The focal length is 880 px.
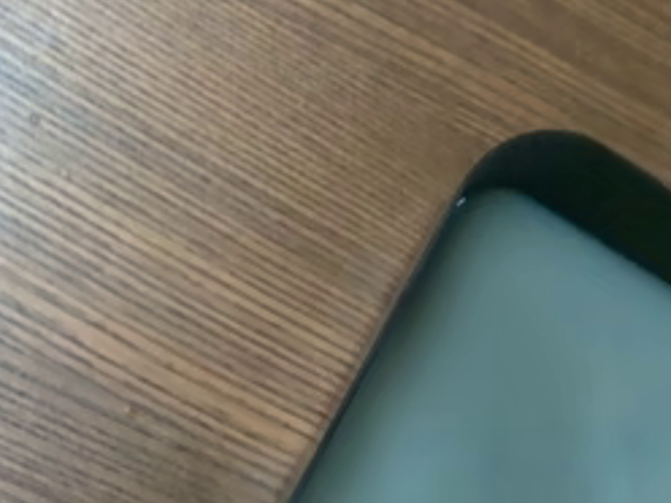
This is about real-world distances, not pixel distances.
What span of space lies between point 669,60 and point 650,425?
104mm

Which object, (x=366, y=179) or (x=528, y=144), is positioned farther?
(x=366, y=179)

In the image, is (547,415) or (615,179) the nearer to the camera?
(615,179)

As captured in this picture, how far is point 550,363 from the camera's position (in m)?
0.231

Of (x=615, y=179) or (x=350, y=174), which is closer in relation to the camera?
(x=615, y=179)

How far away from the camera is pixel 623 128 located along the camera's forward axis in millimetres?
243

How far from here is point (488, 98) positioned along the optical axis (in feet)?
0.776

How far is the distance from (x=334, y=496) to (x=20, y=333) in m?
0.084

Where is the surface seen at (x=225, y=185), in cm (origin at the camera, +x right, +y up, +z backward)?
(-2.7, 1.7, -22.3)

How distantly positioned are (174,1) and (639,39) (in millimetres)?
131

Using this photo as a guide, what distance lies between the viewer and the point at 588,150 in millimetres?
195

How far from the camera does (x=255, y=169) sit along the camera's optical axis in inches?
8.85

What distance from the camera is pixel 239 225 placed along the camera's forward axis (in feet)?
0.733

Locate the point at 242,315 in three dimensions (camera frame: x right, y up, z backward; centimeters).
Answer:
(-2.3, -1.6, -22.2)

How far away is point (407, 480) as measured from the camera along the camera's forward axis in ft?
0.733

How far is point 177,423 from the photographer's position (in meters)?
0.218

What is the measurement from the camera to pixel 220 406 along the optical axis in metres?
0.220

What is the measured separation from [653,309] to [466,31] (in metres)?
0.092

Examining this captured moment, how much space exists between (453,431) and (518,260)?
0.155ft

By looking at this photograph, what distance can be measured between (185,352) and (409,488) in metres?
0.065

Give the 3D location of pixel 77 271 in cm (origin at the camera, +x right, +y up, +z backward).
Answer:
(-6.1, -0.5, -21.6)
